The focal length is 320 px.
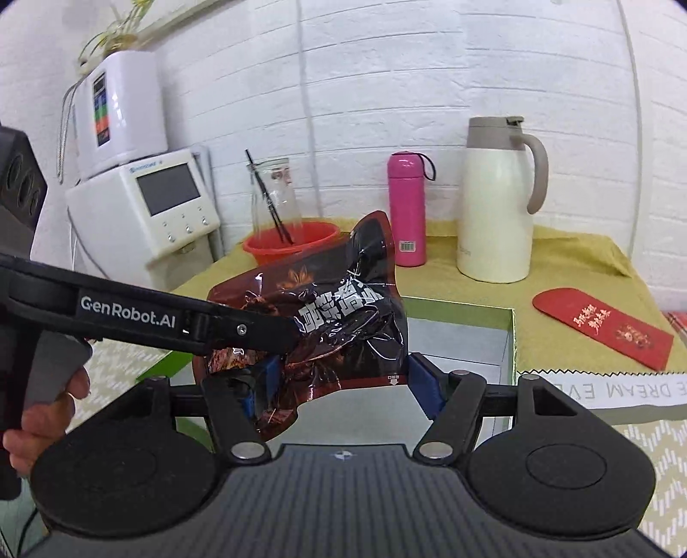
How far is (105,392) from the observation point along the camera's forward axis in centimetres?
29.8

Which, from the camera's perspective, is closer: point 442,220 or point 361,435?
point 361,435

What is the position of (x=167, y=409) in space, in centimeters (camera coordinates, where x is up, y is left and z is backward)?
(-3.3, 4.5, -6.8)

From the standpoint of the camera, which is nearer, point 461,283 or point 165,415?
point 165,415

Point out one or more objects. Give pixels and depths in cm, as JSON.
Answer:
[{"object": "white machine", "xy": [146, 202], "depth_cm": 57.1}, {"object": "red envelope", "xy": [601, 326], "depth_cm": 31.2}]

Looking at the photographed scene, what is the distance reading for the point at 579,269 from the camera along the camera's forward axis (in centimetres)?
46.5

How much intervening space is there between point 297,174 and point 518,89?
0.476m

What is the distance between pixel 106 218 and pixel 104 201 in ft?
0.146

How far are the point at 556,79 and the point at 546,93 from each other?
3.7cm

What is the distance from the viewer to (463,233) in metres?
0.497

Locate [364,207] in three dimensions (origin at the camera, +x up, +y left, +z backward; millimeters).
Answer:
(146, -42, -633)

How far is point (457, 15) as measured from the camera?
15.84 inches

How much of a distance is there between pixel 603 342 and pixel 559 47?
0.500 meters

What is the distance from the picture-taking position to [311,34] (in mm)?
508

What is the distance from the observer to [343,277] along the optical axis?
6.11 inches

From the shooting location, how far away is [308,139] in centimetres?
61.3

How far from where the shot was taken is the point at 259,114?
2.046ft

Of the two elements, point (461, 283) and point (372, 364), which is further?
point (461, 283)
